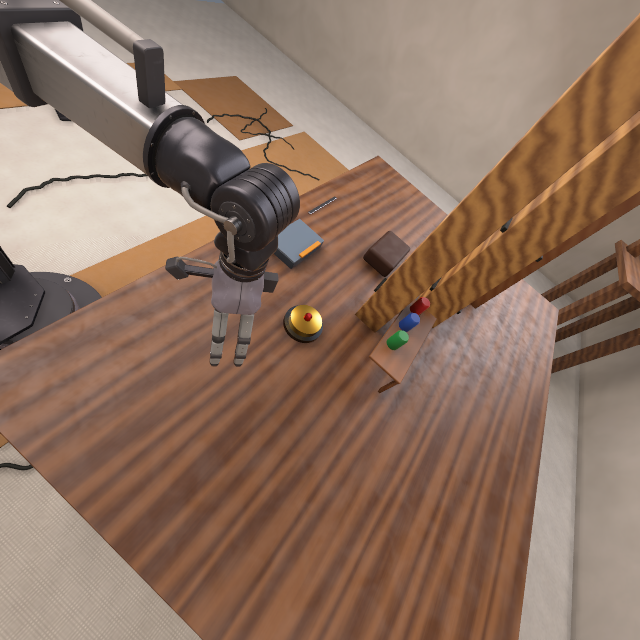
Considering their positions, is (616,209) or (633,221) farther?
(633,221)

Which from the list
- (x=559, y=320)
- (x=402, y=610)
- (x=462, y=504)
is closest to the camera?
(x=402, y=610)

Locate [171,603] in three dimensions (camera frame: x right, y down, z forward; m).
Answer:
(-0.233, 0.444, 0.458)

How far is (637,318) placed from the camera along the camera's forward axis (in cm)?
252.7

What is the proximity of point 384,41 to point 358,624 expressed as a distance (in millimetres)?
4110

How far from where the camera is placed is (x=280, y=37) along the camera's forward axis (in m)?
3.41

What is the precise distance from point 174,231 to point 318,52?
3.06 m

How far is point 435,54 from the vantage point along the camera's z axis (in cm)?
273.9

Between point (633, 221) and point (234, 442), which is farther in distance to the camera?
point (633, 221)

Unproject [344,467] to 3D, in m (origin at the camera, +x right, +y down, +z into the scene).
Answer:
(0.055, 0.333, 0.661)

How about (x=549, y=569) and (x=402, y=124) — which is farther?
(x=402, y=124)

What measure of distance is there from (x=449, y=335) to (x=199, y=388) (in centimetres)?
81.2

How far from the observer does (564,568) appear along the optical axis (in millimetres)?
1607

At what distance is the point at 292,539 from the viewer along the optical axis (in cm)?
55.8

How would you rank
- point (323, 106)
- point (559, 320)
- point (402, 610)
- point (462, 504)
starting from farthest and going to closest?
1. point (323, 106)
2. point (559, 320)
3. point (462, 504)
4. point (402, 610)

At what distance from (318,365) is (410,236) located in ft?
2.49

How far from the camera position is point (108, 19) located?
241 mm

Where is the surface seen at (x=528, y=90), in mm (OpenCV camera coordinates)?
(1807, -1989, 2534)

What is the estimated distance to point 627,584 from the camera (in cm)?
141.3

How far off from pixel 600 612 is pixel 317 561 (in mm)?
1876

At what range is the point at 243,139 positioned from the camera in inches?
93.32

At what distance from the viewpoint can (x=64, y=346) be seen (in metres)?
0.57

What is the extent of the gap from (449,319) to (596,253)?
3010mm
